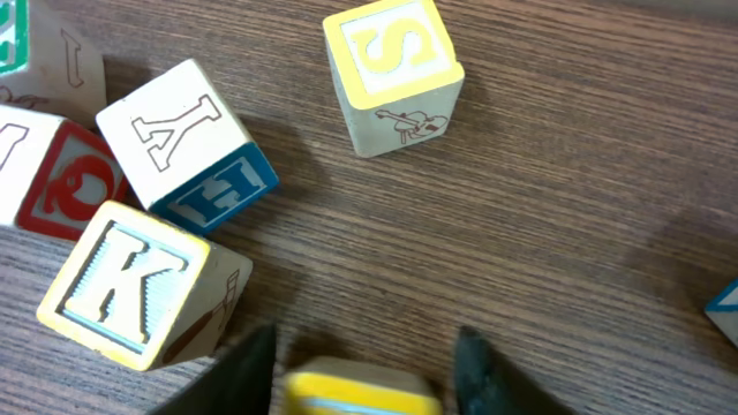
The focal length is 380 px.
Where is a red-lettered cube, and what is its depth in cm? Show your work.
Position in the image: (60, 168)
Opposite edges: (46, 233), (68, 120)
Apparent span = sqrt((68 - 46)^2 + (233 - 120)^2) = 115 px
Real span ≈ 2.9 cm
Depth = focal length * real span / apparent span = 380 * 2.9 / 115 = 9.6 cm
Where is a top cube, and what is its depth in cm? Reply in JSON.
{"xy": [52, 73], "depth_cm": 10.6}
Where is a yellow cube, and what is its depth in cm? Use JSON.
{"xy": [337, 386], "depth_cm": 7.4}
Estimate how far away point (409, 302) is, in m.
0.109
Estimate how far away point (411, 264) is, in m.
0.112
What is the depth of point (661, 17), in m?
0.133
